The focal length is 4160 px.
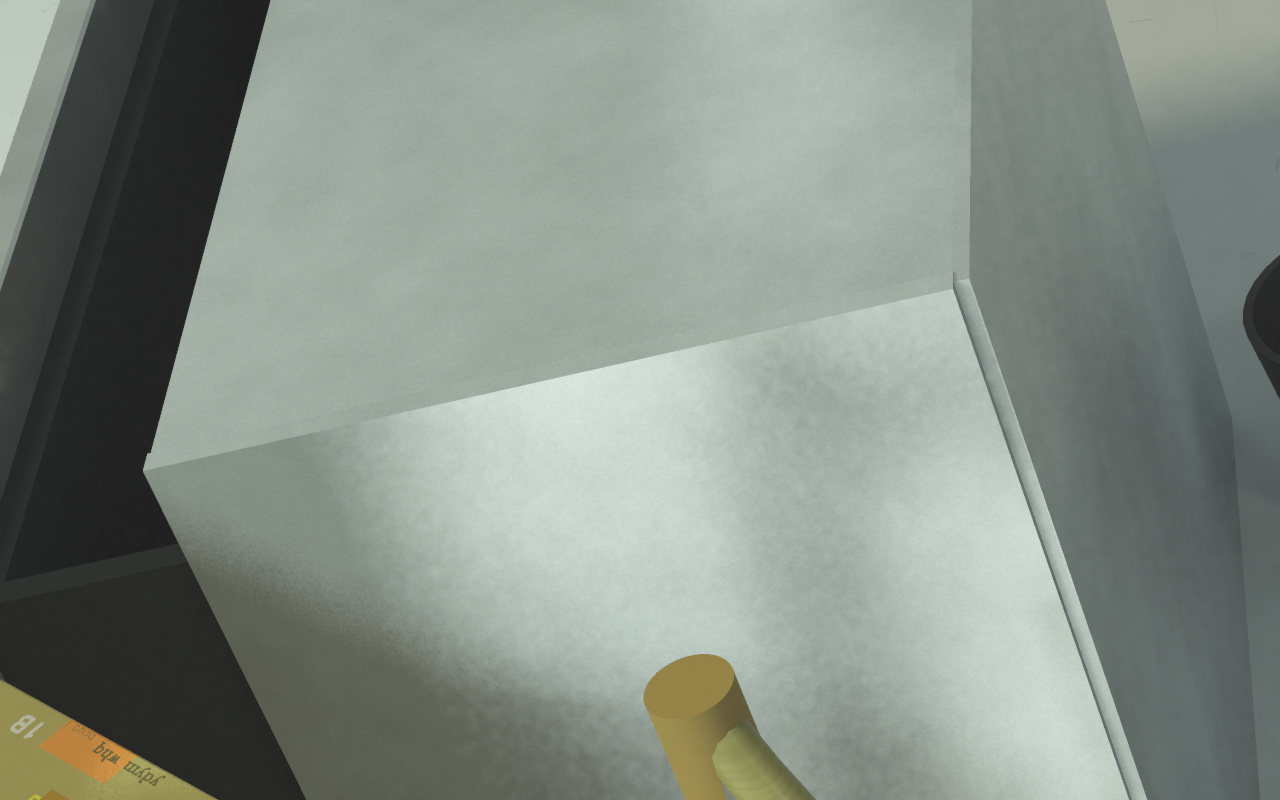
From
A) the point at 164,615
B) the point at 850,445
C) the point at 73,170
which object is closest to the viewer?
the point at 850,445

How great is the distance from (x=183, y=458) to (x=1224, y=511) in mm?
430

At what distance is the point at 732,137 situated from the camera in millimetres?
974

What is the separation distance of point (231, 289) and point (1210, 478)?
0.374 meters

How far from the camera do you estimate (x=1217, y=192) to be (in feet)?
4.735

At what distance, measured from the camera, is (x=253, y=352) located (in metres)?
0.967

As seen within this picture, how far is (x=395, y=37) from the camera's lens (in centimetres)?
106.5

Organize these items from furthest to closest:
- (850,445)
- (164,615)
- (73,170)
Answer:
(73,170), (164,615), (850,445)

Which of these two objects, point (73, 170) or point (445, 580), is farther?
point (73, 170)

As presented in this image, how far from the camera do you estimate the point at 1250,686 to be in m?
1.233

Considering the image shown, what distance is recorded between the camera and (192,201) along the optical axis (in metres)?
1.175

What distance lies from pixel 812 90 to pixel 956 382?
10.2cm

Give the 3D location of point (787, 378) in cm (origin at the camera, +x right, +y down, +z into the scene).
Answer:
(3.2, -0.5, 91.3)

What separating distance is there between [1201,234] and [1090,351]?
1.252ft

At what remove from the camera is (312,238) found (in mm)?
999

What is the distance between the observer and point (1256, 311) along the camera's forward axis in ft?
4.107

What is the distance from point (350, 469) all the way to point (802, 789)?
0.136 meters

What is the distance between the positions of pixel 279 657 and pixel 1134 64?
64.0 cm

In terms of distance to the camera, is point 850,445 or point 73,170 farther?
point 73,170

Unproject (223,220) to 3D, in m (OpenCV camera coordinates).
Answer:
(-0.102, -0.044, 1.020)

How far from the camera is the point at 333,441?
0.933 metres

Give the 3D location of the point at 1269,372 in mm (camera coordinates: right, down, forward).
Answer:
(187, -8, 1238)

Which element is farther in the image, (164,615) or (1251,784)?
(1251,784)
